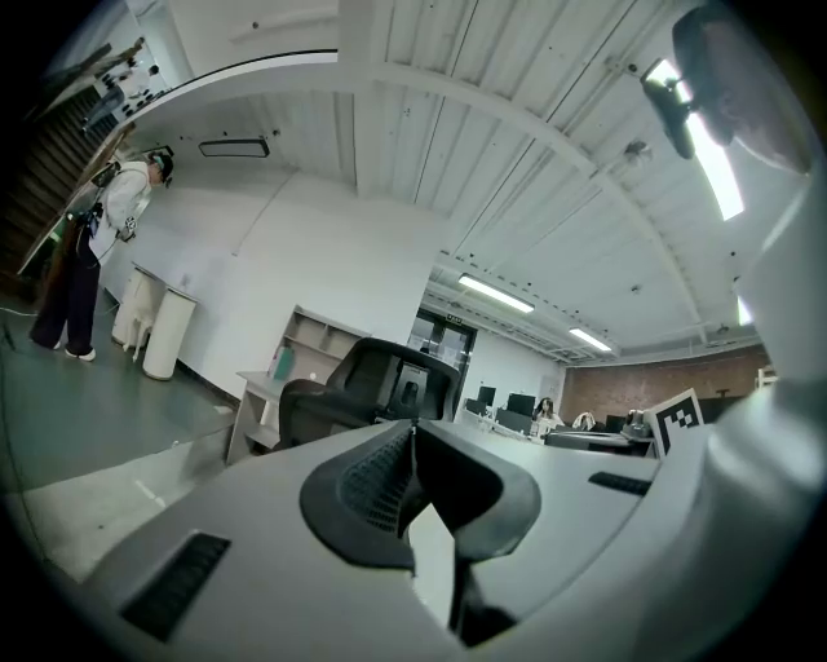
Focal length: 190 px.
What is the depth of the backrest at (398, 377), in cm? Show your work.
Actual span ~ 15.4 cm
Opposite edges: (383, 415), (410, 349)
Span in pixels = sqrt((410 - 383)**2 + (415 - 349)**2) = 71 px
Depth = focal length * actual span / span in pixels = 190 * 15.4 / 71 = 41.2 cm
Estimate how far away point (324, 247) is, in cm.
172.8
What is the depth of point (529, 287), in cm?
287.3
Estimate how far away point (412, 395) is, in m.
0.389
